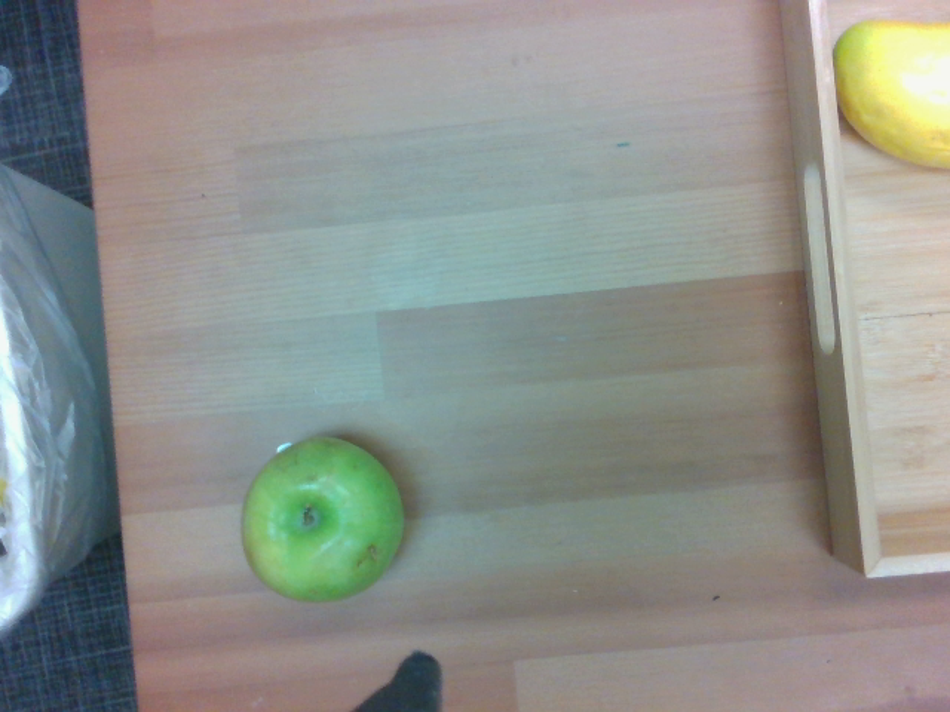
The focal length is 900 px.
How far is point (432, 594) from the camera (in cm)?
42.5
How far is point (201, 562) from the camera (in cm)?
42.7
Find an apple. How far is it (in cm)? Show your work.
Pixel: (321, 527)
Edges: (322, 438), (322, 600)
Size in pixels = 600 - 438 = 162 px
Real size ~ 7.0 cm
Depth = focal length * real size / size in pixels = 900 * 7.0 / 162 = 38.9 cm
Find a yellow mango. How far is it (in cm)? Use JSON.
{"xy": [892, 66], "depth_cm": 39.3}
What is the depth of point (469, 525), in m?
0.425
